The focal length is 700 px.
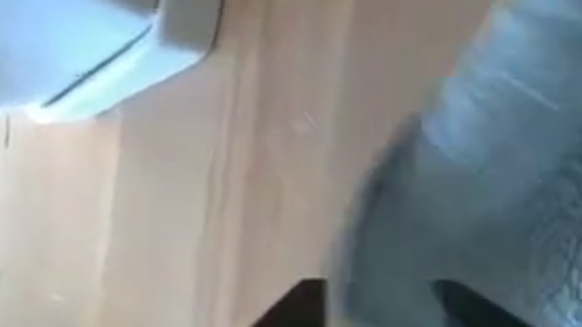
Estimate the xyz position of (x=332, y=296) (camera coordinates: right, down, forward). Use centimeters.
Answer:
(1.1, 3.6, 18.5)

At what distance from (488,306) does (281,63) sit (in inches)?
4.63

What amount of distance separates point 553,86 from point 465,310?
2.88 inches

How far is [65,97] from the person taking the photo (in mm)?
222

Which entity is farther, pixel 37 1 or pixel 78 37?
pixel 78 37

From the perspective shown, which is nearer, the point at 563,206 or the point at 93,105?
the point at 563,206

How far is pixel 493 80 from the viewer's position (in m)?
0.15

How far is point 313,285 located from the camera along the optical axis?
100mm

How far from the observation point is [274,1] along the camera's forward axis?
0.643 ft

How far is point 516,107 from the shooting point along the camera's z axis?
15.1cm

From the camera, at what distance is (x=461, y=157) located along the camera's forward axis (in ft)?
0.52

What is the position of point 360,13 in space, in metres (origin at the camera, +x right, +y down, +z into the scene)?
(0.018, -0.038, 0.177)

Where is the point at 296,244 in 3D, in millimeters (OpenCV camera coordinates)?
(2, 23, 193)

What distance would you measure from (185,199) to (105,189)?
0.139ft

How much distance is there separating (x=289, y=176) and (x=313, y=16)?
0.04 m

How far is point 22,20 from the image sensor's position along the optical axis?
17.2cm

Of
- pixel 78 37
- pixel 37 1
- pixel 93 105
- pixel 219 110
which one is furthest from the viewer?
pixel 93 105

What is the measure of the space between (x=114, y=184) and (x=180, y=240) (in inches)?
1.53

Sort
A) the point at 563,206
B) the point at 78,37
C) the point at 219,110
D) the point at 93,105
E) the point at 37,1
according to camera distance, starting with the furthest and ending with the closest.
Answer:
the point at 93,105 → the point at 219,110 → the point at 78,37 → the point at 37,1 → the point at 563,206

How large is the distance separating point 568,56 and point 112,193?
6.43 inches

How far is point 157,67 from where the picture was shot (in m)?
0.21

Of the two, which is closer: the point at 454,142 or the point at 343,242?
the point at 454,142

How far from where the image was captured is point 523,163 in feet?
0.49
